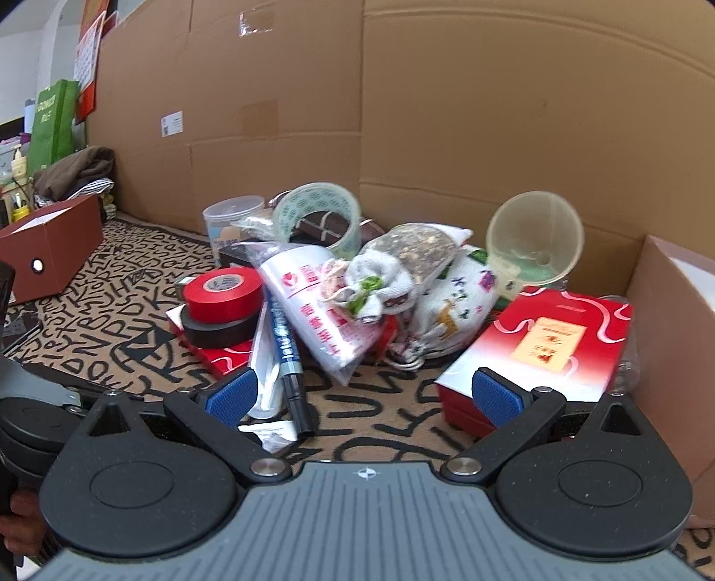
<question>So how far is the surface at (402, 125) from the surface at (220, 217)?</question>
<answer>0.264 m</answer>
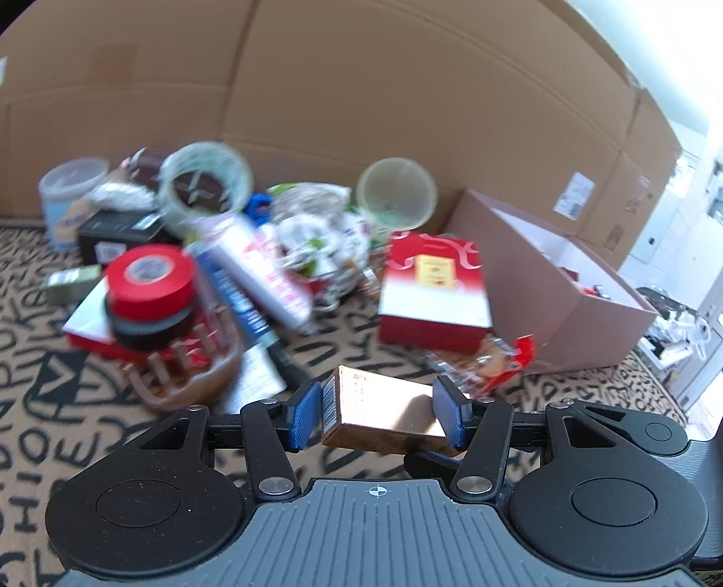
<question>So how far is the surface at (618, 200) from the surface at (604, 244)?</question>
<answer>0.127 m</answer>
